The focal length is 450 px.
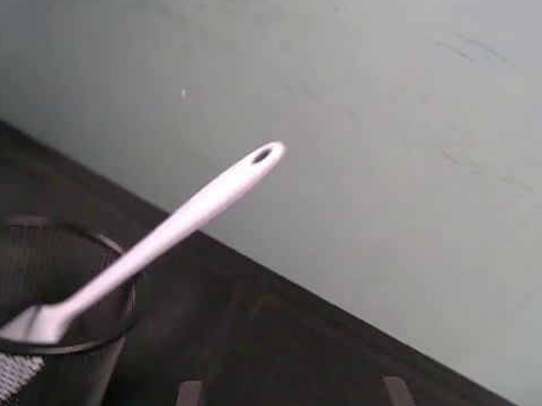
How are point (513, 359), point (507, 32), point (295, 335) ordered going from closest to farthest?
point (295, 335), point (507, 32), point (513, 359)

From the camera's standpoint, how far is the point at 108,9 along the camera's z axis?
0.753 meters

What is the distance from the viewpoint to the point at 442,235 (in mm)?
712

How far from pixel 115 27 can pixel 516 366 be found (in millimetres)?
892

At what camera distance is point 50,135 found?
34.00 inches

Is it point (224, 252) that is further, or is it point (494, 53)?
point (494, 53)

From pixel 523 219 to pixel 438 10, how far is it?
1.077ft

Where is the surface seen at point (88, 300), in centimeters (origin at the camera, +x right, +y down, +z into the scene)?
(-9.1, 4.9, 21.7)

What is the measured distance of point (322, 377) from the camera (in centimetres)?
35.3

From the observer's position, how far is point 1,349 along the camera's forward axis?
0.503 feet

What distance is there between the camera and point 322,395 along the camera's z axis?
1.108 feet

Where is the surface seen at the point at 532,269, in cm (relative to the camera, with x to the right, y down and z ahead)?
(40.7, 10.4, 68.8)

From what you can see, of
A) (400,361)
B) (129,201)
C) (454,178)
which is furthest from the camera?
(454,178)

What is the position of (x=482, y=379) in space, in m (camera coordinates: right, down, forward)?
(0.375, 0.314, 0.770)

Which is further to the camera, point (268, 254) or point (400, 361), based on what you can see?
point (268, 254)

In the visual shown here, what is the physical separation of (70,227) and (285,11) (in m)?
0.556

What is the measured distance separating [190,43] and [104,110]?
214mm

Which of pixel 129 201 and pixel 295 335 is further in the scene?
pixel 129 201

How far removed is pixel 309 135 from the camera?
72.2 centimetres

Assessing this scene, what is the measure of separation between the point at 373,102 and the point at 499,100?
0.172m

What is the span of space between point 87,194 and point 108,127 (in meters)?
0.423

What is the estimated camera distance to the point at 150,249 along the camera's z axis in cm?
20.5

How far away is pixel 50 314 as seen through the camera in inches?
8.67
